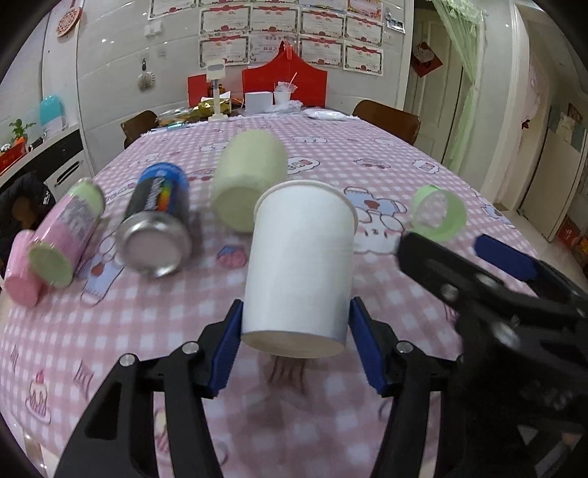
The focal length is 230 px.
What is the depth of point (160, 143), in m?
0.476
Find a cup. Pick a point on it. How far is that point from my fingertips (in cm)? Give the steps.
Where the fingertips would meet: pixel (295, 305), depth ≈ 13.1 cm
Cup: pixel (301, 257), depth ≈ 10.2 cm
Ahead = object depth − fingertip depth = 10.2 − 13.1 = -2.9 cm
Right of the fingertips ≈ 0.3 cm
Down from the fingertips ≈ -2.9 cm
Straight-line distance = √(ahead² + right² + down²) = √((-2.9)² + 0.3² + (-2.9)²) = 4.1 cm
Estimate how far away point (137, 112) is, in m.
0.875
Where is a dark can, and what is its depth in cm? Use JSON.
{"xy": [154, 241], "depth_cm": 13.9}
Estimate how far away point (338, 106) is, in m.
1.180
